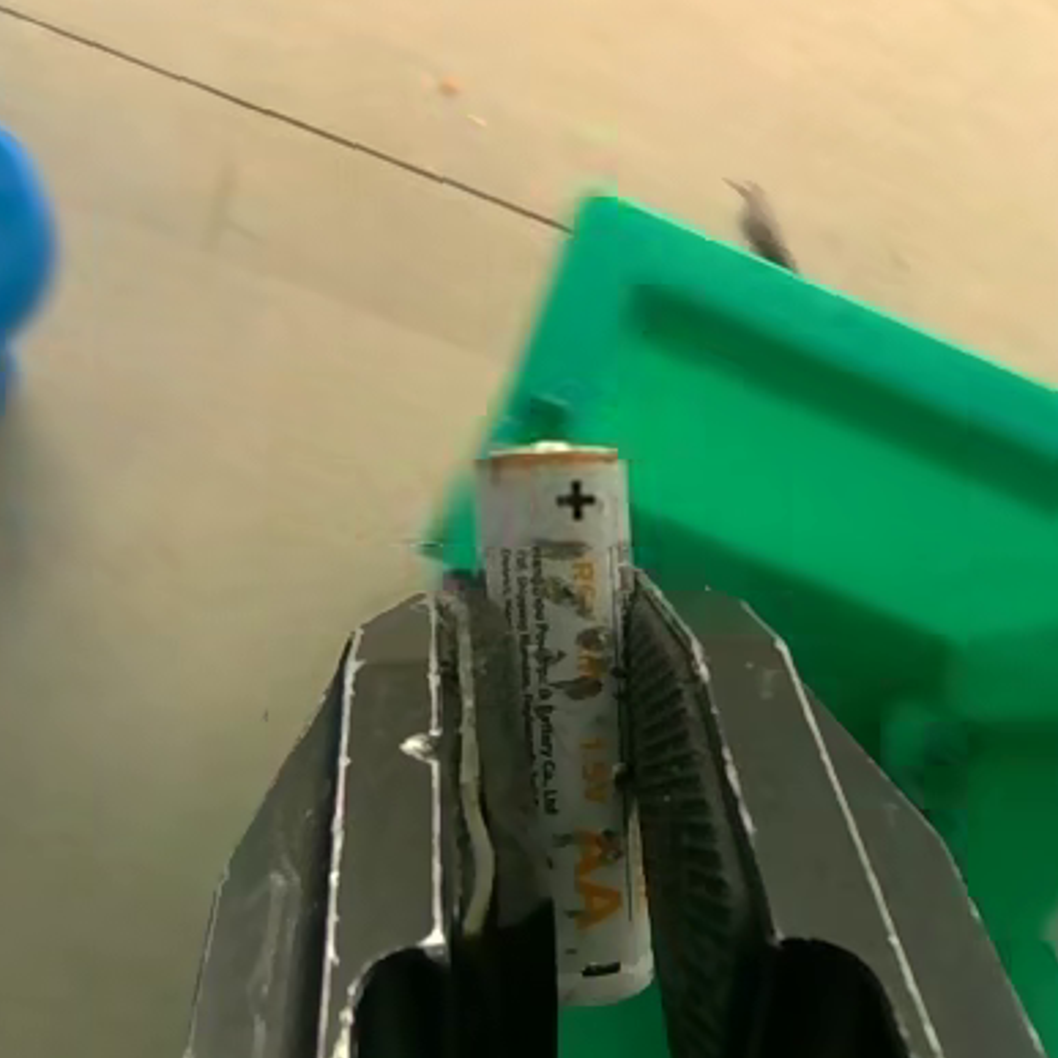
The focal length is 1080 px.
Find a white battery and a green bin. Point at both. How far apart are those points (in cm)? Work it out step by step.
White battery: pixel (556, 509), depth ~ 9.1 cm
Green bin: pixel (840, 436), depth ~ 15.0 cm
Difference in the image plane ~ 4.8 cm
Depth difference = 15.0 - 9.1 = 5.9 cm
Distance = sqrt(difference in the image plane**2 + depth difference**2) = sqrt(4.8**2 + 5.9**2) = 7.6 cm
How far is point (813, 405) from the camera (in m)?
0.15
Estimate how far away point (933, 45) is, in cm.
24.5
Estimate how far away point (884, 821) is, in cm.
6.3
